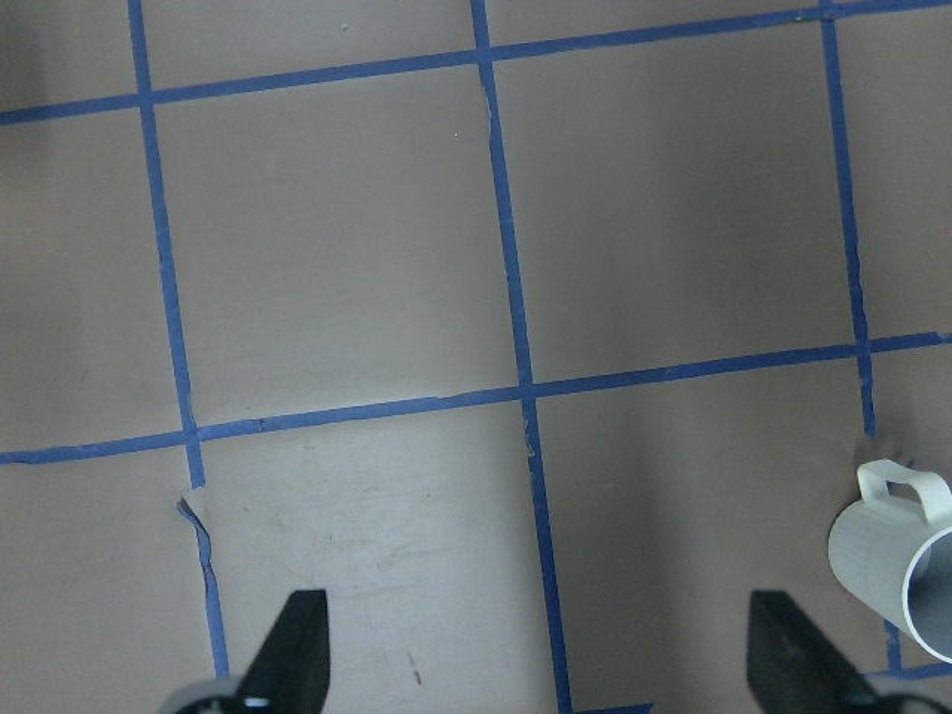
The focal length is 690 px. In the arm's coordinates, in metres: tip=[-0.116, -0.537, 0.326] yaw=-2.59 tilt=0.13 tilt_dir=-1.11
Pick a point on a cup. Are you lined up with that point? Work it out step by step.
Cup: at (890, 542)
Spot straight below the gripper: (497, 450)
Offset right in the picture ≈ 0.241 m
Offset up in the picture ≈ -0.055 m
Picture right, in the arm's axes = (cos(yaw), sin(yaw)) = (cos(-2.59), sin(-2.59)) = (-0.852, -0.524)
Picture up, in the arm's axes = (-sin(yaw), cos(yaw)) = (0.524, -0.852)
Move = offset right × picture right + offset up × picture up = 0.241 × (-0.852, -0.524) + (-0.055) × (0.524, -0.852) = (-0.234, -0.079) m
Target = tip + move = (-0.116, -0.537) + (-0.234, -0.079) = (-0.350, -0.616) m
Distance to move = √((-0.234)² + (-0.079)²) = 0.247 m
Lined up (within 0.02 m)? 0.247 ≥ 0.02, so no
